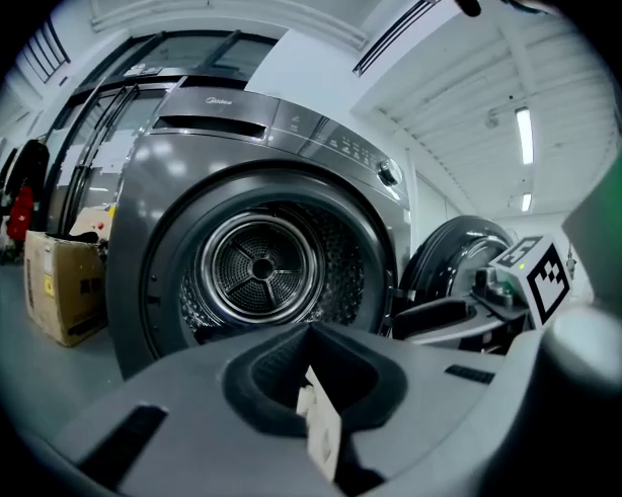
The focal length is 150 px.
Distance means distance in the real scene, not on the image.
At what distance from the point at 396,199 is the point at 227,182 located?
1.165ft

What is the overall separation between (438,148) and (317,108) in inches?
85.83

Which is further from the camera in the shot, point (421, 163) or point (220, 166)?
point (421, 163)

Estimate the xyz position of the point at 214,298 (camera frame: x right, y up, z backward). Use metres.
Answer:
(-0.397, -0.206, -0.551)

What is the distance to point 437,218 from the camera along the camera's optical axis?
243.2 cm

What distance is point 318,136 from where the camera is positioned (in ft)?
0.77

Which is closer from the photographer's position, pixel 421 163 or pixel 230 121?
pixel 230 121

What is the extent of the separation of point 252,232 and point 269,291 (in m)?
0.28

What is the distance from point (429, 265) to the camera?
0.910 ft

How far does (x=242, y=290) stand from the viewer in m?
0.63

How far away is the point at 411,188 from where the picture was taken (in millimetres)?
1858

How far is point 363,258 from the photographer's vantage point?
33.5 centimetres

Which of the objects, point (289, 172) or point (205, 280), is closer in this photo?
point (289, 172)

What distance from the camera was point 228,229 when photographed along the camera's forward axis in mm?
592

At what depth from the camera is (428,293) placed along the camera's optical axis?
0.896 ft

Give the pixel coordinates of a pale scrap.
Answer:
(320, 425)

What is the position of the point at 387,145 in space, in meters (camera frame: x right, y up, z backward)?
(1.023, 1.377, -1.690)

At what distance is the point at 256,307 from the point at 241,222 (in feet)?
1.27
